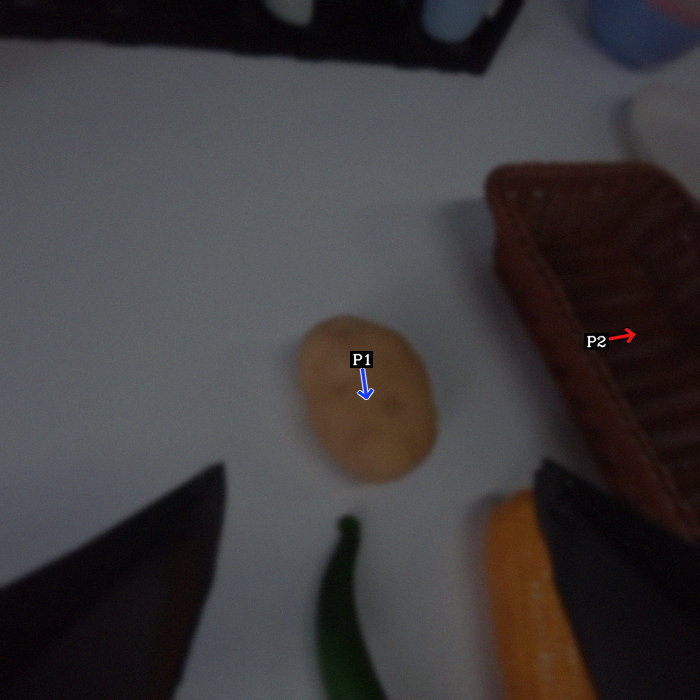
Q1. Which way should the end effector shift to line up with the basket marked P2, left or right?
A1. right

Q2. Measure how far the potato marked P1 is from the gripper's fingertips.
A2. roughly 18.1 cm

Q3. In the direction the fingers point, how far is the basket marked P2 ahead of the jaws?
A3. roughly 33.7 cm

